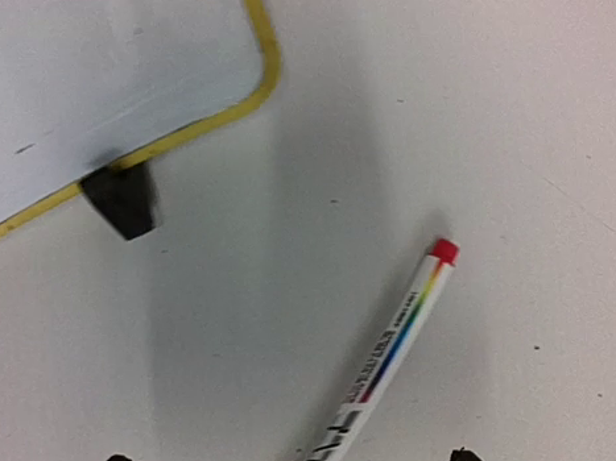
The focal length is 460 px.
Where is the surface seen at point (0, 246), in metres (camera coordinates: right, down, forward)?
(-0.147, 0.007, 0.184)

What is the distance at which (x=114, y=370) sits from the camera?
168 mm

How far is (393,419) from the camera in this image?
15.5cm

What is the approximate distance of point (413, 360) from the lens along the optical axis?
0.521ft

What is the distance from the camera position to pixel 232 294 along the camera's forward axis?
0.556 feet

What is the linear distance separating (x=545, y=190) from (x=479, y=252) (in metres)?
0.04

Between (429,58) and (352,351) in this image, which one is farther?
(429,58)

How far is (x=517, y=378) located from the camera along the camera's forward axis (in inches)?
6.05

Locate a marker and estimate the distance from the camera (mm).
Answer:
[368, 387], 157 mm

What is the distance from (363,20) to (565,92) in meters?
0.10

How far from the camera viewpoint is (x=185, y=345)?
0.17m

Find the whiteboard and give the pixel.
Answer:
(38, 52)

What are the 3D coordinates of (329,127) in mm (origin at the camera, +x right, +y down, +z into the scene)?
(9, -42, 179)

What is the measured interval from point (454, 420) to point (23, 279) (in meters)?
0.19

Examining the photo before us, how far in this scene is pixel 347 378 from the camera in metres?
0.16

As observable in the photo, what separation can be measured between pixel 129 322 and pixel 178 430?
48 mm

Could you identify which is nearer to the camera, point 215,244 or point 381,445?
point 381,445

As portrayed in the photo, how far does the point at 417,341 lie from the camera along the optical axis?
160mm
